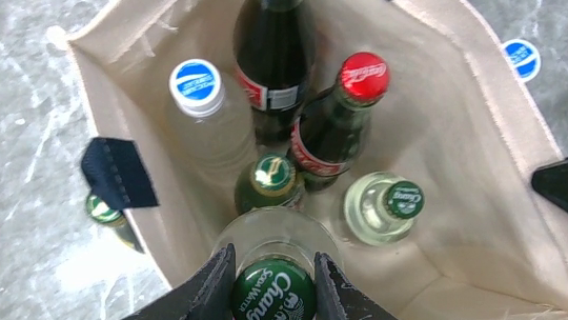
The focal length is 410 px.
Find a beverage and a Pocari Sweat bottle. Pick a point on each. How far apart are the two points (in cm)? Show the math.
Beverage: at (272, 40), depth ≈ 25.0 cm
Pocari Sweat bottle: at (209, 116), depth ≈ 27.1 cm
Difference in the image plane ≈ 6.0 cm
Depth difference = 27.1 - 25.0 = 2.1 cm
Distance = √(difference in the image plane² + depth difference²) = √(6.0² + 2.1²) = 6.4 cm
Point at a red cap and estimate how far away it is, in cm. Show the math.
Pixel: (364, 74)
Opposite edges: (361, 101), (368, 52)
Size in pixels = √((368 - 361)² + (101 - 52)²) = 49 px
Physical size ≈ 2.7 cm
Depth = focal length · physical size / size in pixels = 410 · 2.7 / 49 = 22.6 cm
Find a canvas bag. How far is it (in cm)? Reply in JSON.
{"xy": [495, 265], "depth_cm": 32.6}
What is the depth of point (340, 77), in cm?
22.0
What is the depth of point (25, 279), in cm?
42.9
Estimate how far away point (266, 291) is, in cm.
10.3
